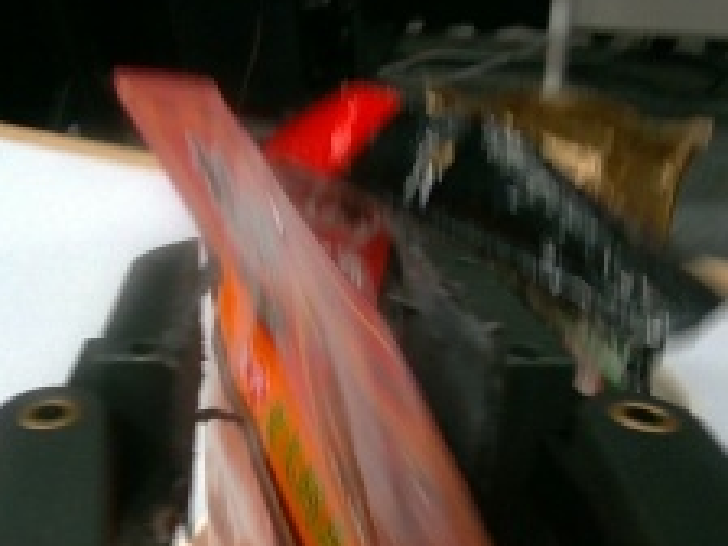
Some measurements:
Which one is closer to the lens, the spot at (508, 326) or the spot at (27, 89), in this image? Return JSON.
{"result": "spot at (508, 326)"}

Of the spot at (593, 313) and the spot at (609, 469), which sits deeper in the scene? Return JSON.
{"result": "spot at (593, 313)"}

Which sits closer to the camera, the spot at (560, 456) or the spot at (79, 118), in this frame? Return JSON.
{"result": "spot at (560, 456)"}

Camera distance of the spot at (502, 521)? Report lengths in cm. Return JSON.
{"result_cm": 8.0}

